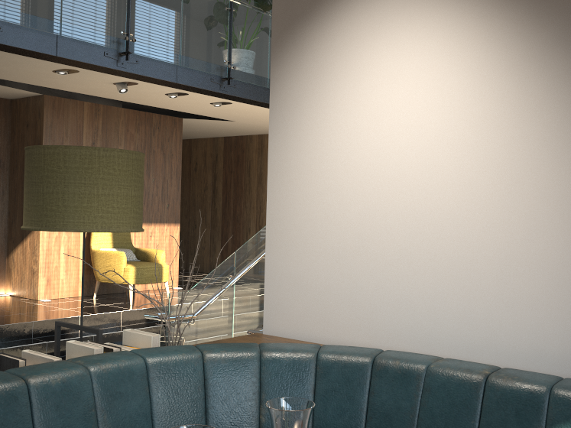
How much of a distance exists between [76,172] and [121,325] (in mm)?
6197

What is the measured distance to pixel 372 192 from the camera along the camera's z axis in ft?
7.27

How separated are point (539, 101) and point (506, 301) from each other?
0.58 metres

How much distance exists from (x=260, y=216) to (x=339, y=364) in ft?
35.2

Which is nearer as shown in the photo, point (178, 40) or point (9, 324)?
point (9, 324)

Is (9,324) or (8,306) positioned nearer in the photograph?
(9,324)

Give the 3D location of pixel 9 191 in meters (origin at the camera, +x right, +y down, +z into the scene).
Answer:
(-3.79, -0.31, 9.56)

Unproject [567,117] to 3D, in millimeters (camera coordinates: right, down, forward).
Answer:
(771, -265, 1812)

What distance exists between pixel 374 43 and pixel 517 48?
49 cm

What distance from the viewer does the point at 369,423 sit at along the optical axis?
1913 mm

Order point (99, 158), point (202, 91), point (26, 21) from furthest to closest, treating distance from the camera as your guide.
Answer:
point (202, 91), point (26, 21), point (99, 158)

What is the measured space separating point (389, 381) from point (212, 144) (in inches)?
468

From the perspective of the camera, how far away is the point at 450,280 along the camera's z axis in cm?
203

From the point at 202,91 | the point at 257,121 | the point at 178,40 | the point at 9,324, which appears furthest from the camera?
the point at 257,121

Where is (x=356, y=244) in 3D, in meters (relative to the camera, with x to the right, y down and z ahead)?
(0.24, 0.10, 2.25)

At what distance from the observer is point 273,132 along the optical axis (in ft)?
8.19

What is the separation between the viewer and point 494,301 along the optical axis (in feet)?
6.36

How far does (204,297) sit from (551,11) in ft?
14.9

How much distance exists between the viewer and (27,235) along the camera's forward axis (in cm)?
925

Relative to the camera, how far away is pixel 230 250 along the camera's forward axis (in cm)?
1317

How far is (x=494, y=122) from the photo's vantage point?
195 cm

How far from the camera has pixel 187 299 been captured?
5802mm

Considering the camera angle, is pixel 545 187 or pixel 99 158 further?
pixel 99 158
